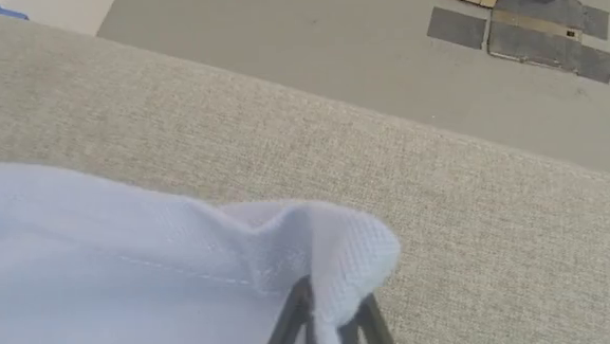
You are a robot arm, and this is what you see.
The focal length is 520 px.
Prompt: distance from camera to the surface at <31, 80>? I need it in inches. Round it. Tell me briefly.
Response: Roughly 9 inches.

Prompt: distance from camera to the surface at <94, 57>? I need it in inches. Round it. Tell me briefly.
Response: Roughly 9 inches.

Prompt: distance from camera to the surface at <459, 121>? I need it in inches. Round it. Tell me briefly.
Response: Roughly 25 inches.

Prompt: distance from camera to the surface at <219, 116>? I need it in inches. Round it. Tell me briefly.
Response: Roughly 9 inches.

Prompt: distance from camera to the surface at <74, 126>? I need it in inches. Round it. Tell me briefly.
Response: Roughly 8 inches.

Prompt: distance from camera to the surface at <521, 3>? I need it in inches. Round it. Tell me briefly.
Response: Roughly 28 inches.

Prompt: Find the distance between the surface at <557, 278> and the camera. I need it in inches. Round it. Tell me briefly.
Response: Somewhere near 7 inches.

